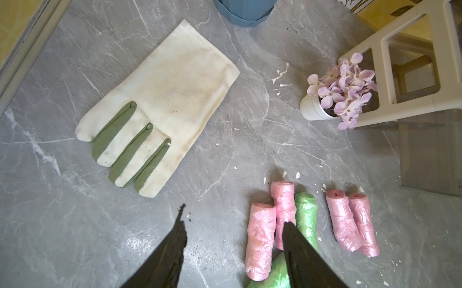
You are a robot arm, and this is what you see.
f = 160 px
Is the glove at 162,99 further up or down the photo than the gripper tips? up
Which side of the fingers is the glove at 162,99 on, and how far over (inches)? left 4.3
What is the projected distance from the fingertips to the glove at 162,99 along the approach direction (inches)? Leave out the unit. 7.4
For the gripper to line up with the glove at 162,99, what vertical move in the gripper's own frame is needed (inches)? up 1.0
